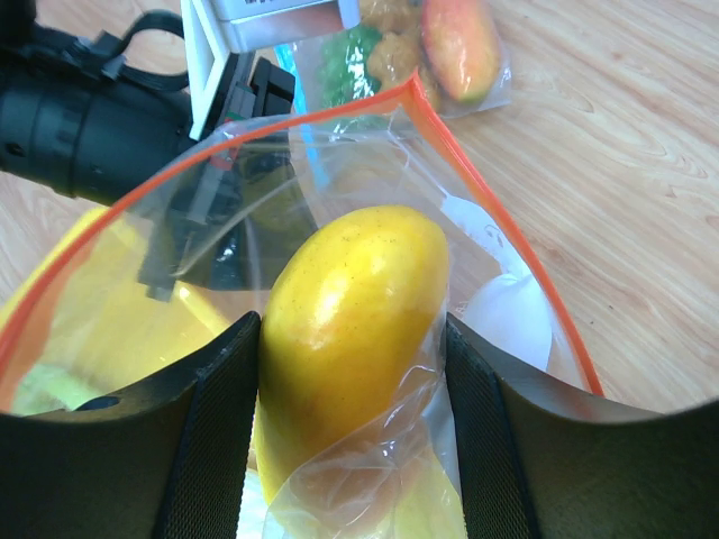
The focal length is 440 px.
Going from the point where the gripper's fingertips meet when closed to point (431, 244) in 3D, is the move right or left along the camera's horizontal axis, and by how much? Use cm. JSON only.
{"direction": "right", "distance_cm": 2.6}

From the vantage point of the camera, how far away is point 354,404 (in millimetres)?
126

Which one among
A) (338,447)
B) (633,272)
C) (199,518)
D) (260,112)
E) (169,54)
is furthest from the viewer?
(169,54)

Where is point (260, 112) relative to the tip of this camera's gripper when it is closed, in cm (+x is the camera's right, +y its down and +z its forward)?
(-3.3, -7.7, 0.9)

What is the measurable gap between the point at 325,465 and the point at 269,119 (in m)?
0.116

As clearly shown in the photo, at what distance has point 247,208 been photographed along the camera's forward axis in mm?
179

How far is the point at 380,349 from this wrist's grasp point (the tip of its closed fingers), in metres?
0.026

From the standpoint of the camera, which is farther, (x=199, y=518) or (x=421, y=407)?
(x=421, y=407)

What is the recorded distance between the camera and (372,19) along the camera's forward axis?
1.101 ft

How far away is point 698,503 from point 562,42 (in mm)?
408

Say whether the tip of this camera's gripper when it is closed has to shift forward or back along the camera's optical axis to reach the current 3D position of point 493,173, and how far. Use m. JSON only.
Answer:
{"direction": "forward", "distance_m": 0.198}

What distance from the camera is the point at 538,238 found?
0.329 m

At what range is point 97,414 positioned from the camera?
66mm

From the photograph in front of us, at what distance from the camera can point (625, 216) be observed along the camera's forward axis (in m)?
0.321

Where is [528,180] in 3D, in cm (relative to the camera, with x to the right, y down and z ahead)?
(13.7, -6.9, 34.1)

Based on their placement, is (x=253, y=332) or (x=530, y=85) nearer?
(x=253, y=332)

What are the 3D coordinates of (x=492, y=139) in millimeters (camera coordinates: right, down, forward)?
(112, -104, 353)

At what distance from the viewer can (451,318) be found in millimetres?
140

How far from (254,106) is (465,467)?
0.449ft

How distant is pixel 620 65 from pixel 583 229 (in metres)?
0.144

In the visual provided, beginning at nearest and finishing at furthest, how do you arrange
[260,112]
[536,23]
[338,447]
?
1. [338,447]
2. [260,112]
3. [536,23]

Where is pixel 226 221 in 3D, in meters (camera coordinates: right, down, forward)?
(-0.053, -0.019, 0.179)

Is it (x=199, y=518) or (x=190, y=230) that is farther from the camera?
(x=190, y=230)

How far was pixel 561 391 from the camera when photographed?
0.274ft

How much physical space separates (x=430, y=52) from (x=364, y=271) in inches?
10.72

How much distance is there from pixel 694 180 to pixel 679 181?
1.0 centimetres

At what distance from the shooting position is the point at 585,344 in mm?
307
